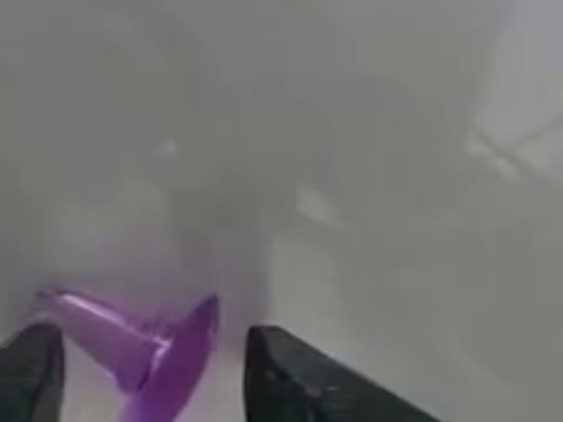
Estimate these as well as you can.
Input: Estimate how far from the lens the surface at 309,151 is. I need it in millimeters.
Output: Roughly 101 mm.
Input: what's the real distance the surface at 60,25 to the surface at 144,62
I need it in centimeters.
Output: Around 1 cm, point to point.
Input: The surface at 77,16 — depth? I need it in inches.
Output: It's 3 in away.
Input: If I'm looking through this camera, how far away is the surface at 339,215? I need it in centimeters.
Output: It's about 11 cm away.
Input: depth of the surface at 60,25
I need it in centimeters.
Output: The camera is 8 cm from the surface at 60,25.
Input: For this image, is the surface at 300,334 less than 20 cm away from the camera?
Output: Yep.
